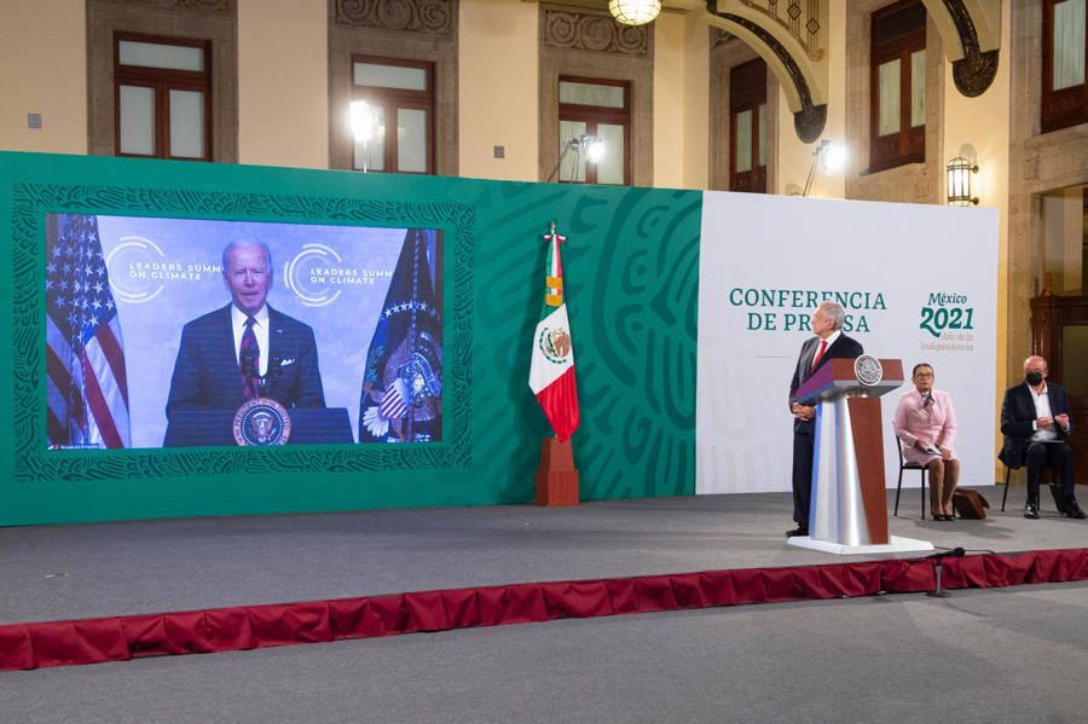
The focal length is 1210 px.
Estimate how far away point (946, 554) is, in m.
5.688
